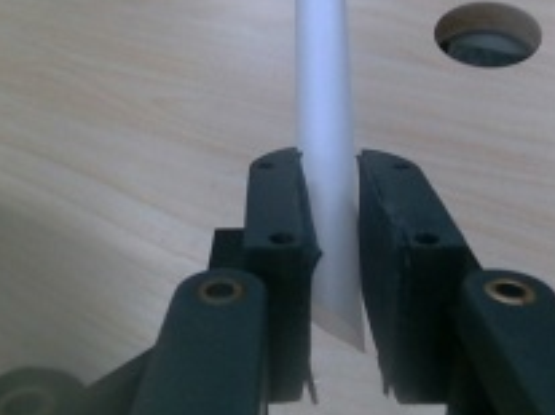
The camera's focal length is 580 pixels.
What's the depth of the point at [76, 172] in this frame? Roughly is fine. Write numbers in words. twenty-seven centimetres
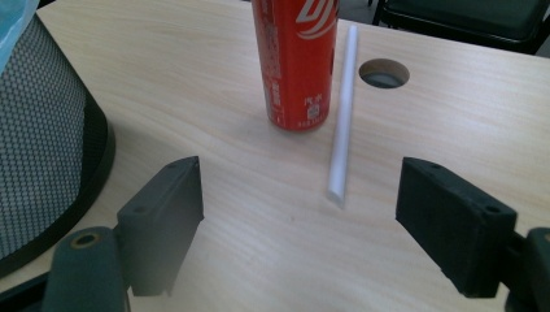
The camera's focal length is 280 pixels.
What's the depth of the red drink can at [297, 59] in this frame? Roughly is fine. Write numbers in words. nineteen centimetres
